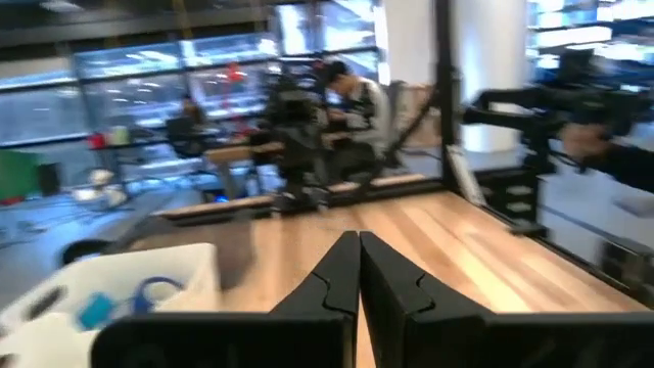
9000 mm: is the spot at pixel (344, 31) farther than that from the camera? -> No.
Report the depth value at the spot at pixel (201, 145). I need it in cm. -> About 374.5 cm.
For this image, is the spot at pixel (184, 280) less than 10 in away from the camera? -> No.
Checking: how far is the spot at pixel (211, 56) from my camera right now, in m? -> About 3.887 m.
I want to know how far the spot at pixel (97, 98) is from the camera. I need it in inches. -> About 156.1 in.
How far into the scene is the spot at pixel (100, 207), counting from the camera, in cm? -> About 369.4 cm.
